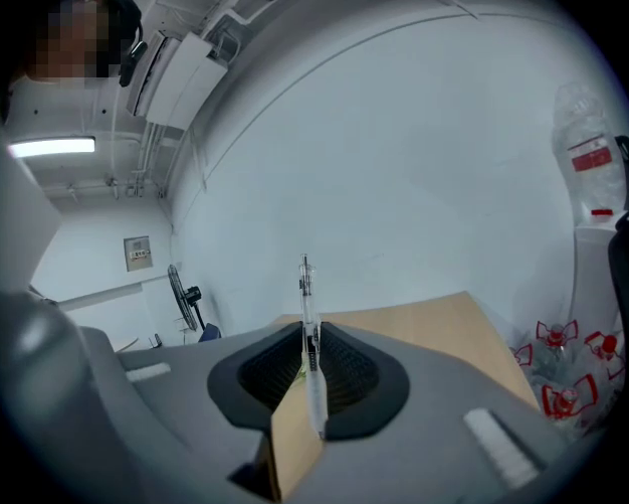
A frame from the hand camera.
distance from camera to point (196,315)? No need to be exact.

The depth is 61 inches.

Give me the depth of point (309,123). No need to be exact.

27 inches or so.

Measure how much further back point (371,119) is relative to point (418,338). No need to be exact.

7 inches behind.

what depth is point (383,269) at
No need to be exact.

Looks like 25 inches.

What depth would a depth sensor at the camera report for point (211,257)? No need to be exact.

Around 56 inches.

